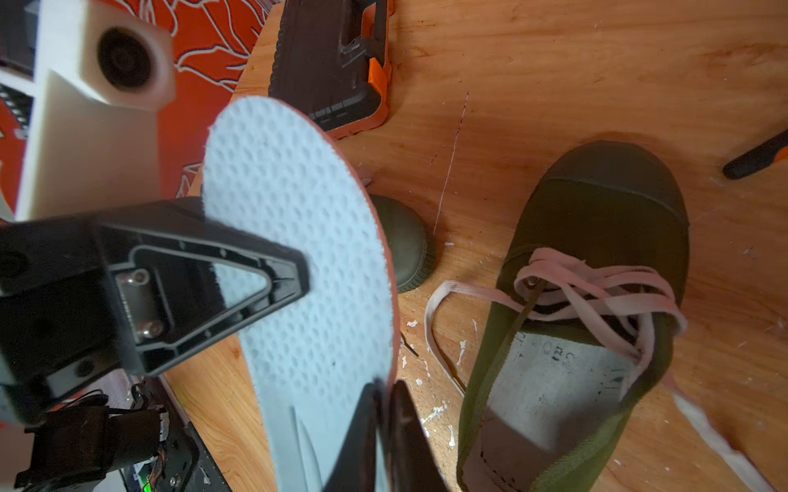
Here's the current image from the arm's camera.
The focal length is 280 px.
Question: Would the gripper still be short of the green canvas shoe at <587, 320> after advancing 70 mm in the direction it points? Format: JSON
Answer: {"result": false}

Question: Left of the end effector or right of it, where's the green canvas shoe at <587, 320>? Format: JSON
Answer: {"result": "right"}

